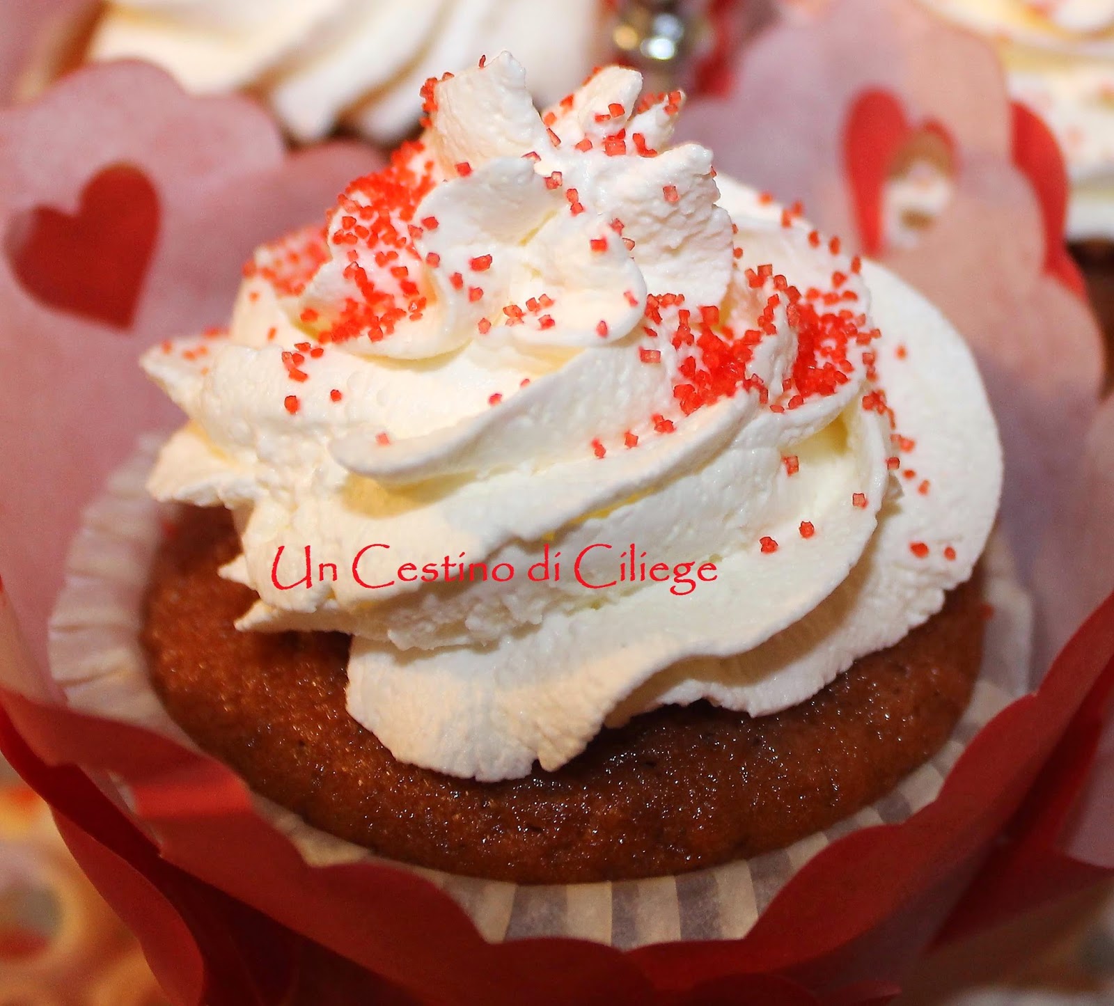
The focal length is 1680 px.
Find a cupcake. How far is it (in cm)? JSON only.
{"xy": [569, 508], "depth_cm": 12.2}
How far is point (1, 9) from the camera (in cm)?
19.4
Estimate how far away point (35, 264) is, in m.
0.164
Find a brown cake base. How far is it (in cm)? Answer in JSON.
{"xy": [577, 803], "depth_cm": 13.0}
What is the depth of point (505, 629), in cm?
12.8
